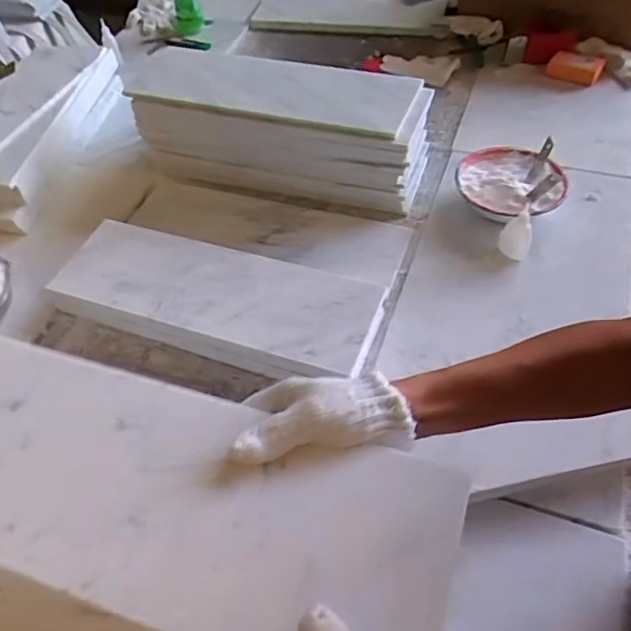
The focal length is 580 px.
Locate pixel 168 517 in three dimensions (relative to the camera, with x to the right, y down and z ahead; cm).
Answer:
(-9.5, 13.0, 37.2)

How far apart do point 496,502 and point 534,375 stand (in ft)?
0.869

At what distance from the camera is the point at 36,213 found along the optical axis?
948mm

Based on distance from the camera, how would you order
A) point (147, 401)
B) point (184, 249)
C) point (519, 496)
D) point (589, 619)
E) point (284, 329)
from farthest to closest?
point (184, 249), point (284, 329), point (519, 496), point (589, 619), point (147, 401)

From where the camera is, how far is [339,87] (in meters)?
0.859

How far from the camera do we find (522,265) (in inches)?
32.95

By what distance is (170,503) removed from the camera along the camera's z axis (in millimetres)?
378

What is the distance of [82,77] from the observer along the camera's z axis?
104.9 centimetres

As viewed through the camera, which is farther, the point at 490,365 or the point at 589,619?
the point at 589,619

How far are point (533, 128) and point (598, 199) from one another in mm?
199

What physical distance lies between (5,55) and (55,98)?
1.364m

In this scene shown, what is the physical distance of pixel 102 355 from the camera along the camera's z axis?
2.659 ft

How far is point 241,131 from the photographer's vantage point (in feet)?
2.883

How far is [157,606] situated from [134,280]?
529mm

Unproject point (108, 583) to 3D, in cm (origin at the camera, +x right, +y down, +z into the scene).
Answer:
(-12.5, 16.2, 34.9)

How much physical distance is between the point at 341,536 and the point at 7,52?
7.731ft

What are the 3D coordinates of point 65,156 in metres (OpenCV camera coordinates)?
(-0.440, -0.280, 1.015)

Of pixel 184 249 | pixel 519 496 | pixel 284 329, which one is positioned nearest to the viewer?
pixel 519 496

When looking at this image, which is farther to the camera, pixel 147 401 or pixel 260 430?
pixel 147 401

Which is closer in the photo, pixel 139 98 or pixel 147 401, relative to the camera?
pixel 147 401

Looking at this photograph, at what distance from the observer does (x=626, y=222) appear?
88.1cm

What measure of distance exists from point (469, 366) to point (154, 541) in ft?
0.806

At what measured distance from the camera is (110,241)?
84.4 centimetres
